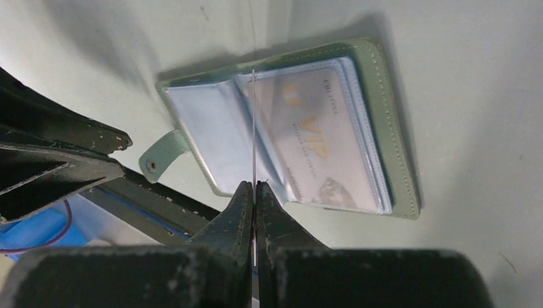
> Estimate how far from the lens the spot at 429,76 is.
Approximately 5.3 inches.
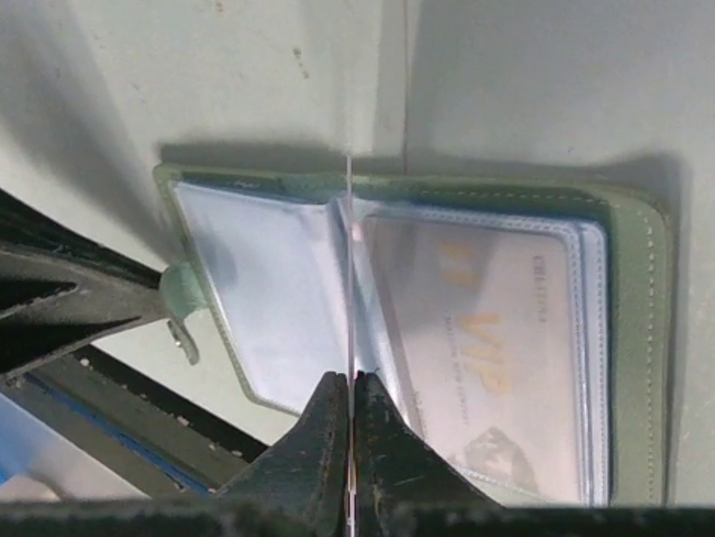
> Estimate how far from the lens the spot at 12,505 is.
Approximately 1.3 inches.
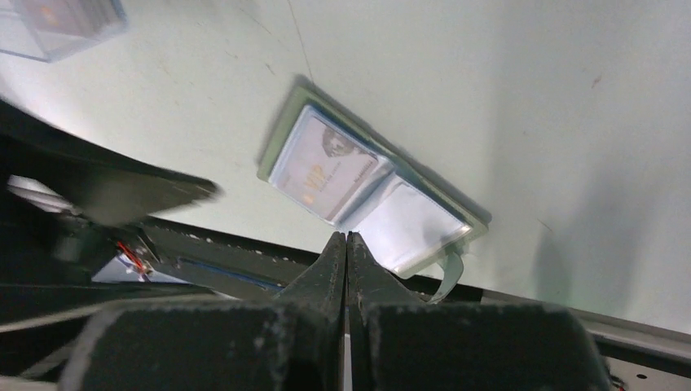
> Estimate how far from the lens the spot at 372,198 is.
Approximately 10.0 inches.
